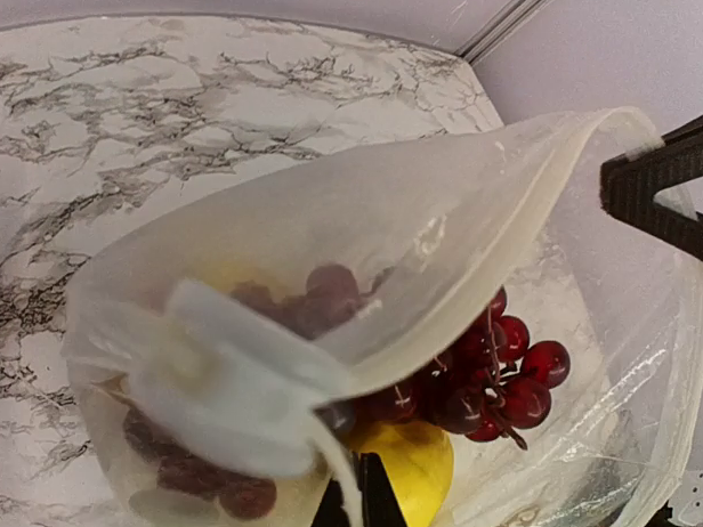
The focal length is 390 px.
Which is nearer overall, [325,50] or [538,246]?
[325,50]

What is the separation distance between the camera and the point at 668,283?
0.454m

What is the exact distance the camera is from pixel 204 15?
365mm

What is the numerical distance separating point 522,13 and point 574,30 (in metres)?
0.101

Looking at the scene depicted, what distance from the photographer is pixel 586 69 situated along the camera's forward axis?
0.488 metres

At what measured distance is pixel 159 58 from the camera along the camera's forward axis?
1.029ft

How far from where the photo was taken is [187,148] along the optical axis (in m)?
0.301

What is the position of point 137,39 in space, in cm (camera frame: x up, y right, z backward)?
(23.0, -22.0, -30.8)

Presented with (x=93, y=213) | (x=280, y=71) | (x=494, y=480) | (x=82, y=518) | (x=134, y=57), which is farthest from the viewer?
(x=280, y=71)

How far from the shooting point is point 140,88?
0.966 feet

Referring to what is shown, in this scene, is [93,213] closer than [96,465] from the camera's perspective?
No

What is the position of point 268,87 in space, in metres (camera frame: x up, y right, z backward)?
(0.184, -0.087, -0.369)

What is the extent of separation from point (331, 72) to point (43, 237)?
1.164 feet

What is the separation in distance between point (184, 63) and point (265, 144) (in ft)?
0.415

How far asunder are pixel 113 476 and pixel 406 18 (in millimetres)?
661

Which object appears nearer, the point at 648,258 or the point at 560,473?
the point at 560,473

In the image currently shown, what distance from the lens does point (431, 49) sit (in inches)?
22.74

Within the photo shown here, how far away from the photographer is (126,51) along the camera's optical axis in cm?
29.7

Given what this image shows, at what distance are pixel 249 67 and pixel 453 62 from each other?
395mm

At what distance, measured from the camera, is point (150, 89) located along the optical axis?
0.299 meters

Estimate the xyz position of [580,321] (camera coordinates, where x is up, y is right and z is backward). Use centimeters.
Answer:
(-8.9, 35.7, -52.5)

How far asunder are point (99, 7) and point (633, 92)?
718mm

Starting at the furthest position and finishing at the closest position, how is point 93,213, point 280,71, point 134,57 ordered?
1. point 280,71
2. point 134,57
3. point 93,213
